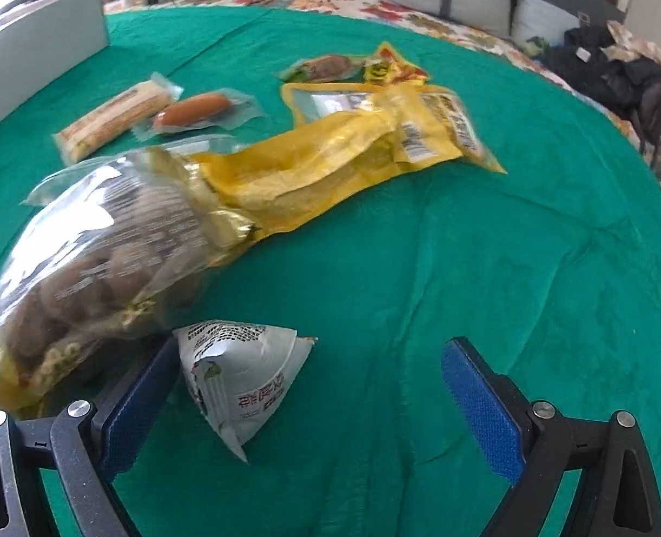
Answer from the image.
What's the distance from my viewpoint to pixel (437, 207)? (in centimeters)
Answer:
19.0
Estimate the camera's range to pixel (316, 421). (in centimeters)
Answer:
11.7
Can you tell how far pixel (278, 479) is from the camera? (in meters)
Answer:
0.102
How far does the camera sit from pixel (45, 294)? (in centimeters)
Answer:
7.3
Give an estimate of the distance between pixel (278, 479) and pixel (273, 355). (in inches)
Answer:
1.9
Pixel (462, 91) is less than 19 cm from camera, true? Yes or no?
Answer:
no
